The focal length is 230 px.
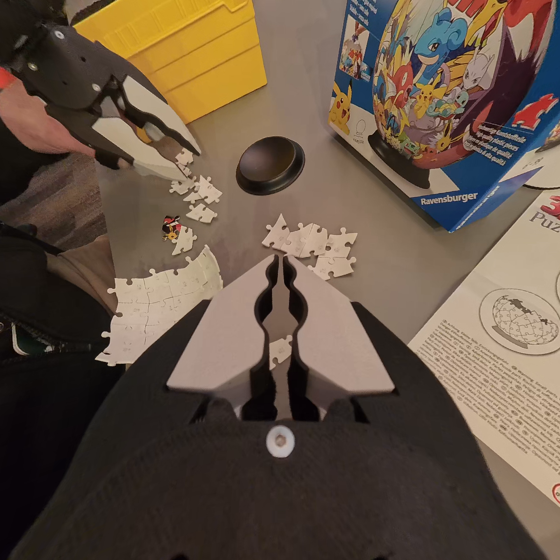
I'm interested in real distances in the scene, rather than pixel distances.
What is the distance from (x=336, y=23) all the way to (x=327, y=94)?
16.9 cm

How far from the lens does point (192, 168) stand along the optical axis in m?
0.341

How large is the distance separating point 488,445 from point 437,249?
5.83 inches

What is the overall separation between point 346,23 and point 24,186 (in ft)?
1.375

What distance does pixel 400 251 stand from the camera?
219 millimetres

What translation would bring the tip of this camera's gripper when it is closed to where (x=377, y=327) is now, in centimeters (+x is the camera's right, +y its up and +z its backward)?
(3.4, -3.2, 6.9)

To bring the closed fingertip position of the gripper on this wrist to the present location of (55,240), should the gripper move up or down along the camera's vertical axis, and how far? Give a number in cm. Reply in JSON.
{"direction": "up", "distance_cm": 24.5}

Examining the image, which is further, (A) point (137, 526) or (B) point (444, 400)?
(B) point (444, 400)

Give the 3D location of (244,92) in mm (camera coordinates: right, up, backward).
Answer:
(-56, 293, -367)

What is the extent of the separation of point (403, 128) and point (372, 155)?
4.2cm

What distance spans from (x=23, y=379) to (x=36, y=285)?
0.106 meters

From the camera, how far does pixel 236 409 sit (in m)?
0.074

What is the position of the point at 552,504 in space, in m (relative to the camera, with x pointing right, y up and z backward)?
(0.162, -0.134, -0.140)

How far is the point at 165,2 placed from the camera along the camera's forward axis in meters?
0.389

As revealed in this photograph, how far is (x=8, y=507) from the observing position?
17.4 centimetres

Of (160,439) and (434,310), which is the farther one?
(434,310)

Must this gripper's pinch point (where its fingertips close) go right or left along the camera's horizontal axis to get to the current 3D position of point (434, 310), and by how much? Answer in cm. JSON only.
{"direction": "right", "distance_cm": 12.7}

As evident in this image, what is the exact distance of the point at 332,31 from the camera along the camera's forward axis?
373 mm

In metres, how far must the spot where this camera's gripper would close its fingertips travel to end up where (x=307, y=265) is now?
0.092

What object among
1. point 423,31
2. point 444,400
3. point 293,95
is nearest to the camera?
point 444,400

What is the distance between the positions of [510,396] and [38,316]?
41.0 centimetres

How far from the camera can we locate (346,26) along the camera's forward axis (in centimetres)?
20.9

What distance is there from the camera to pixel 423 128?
185 millimetres

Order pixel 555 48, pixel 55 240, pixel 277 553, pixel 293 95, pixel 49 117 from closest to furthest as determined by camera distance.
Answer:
1. pixel 277 553
2. pixel 555 48
3. pixel 49 117
4. pixel 293 95
5. pixel 55 240

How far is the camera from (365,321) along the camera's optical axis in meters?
0.086

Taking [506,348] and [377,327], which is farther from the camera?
[506,348]

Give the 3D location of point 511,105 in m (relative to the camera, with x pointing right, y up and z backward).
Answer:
(0.133, 0.101, -0.135)
